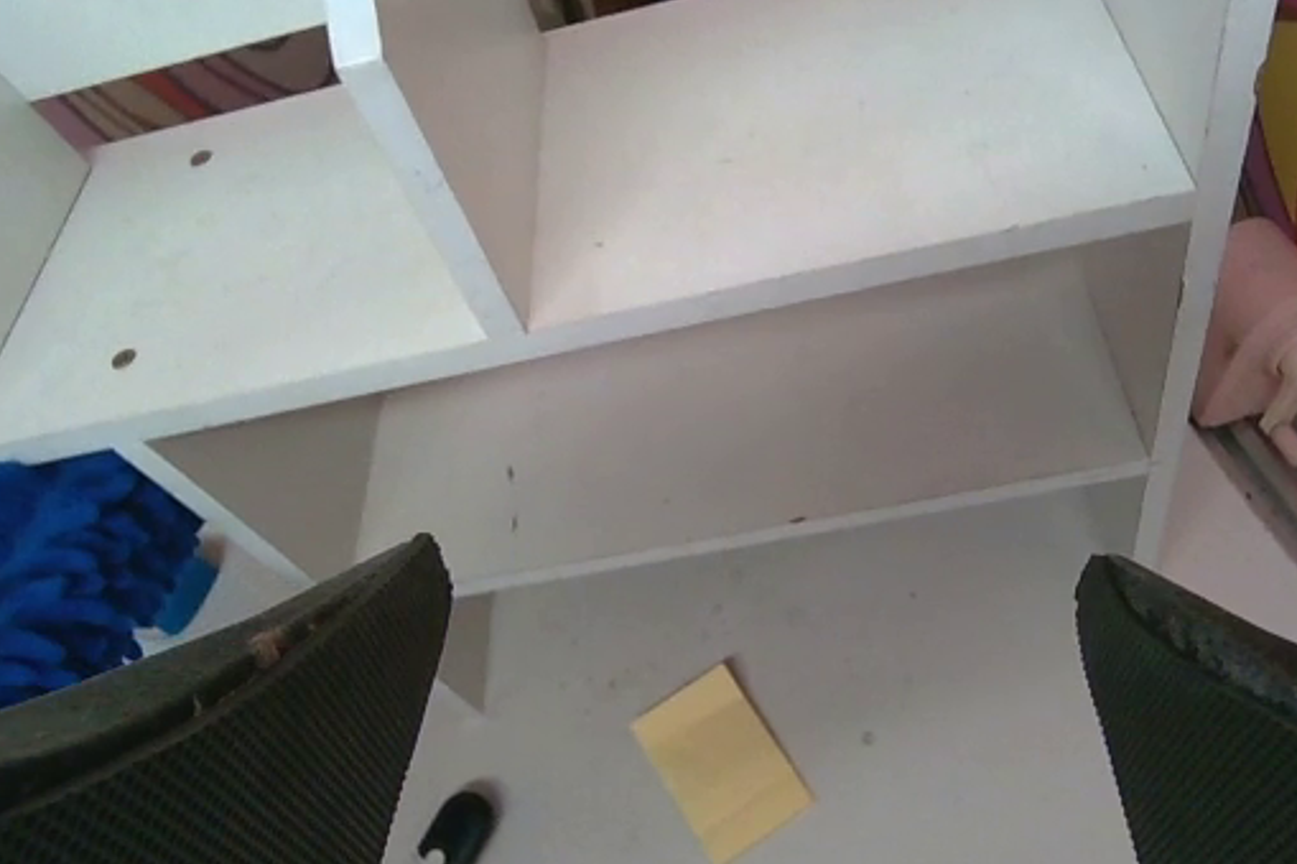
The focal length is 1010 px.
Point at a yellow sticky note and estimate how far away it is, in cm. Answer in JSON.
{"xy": [709, 745], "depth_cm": 45.7}
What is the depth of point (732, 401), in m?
0.414
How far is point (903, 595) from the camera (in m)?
0.484
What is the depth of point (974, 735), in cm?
43.9
